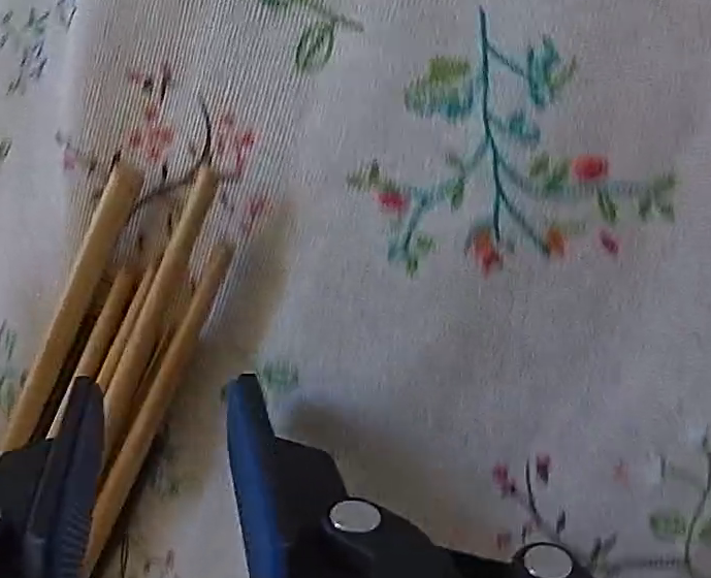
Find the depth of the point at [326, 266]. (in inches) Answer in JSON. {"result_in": 4.8}
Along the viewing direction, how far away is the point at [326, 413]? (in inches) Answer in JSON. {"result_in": 5.1}
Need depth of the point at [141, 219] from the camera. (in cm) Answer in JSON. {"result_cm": 13.5}
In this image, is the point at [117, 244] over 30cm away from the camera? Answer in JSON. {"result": false}
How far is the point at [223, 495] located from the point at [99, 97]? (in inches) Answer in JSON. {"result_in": 3.8}
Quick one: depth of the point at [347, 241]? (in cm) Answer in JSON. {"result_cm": 12.0}
